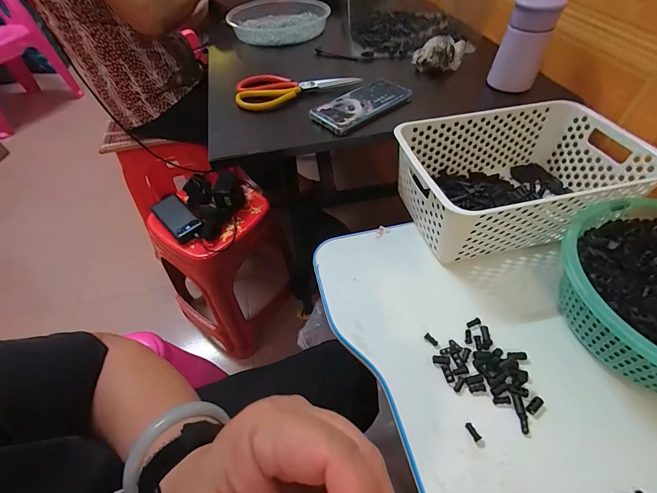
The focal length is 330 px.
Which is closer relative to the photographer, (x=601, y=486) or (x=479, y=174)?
(x=601, y=486)

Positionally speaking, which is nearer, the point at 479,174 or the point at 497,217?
the point at 497,217

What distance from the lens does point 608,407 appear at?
13.13 inches

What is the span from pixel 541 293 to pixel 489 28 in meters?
0.650

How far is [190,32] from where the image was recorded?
1.416 metres

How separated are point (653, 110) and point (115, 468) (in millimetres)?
730

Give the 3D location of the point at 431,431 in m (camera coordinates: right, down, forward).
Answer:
(0.102, 0.183, 0.327)

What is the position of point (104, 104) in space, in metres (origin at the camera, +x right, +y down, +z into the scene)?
(-0.649, -0.413, 0.932)

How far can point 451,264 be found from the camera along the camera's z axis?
1.487 feet

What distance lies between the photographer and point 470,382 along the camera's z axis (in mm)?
351

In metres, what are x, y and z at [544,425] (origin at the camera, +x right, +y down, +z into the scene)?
(0.214, 0.177, 0.327)

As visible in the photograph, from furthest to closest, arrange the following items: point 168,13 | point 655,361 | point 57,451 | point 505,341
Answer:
point 168,13, point 505,341, point 655,361, point 57,451

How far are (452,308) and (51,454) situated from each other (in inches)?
15.27

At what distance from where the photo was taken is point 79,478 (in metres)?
0.201

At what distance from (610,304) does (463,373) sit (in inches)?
6.10

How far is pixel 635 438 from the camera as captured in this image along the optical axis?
1.038 ft

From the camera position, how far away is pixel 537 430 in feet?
1.059

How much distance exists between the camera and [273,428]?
13.9cm

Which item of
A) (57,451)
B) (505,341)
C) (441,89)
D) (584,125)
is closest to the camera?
(57,451)

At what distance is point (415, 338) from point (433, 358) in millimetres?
28

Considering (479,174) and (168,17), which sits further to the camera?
(168,17)

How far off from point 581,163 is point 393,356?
0.445 metres

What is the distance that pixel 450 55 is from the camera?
594 millimetres
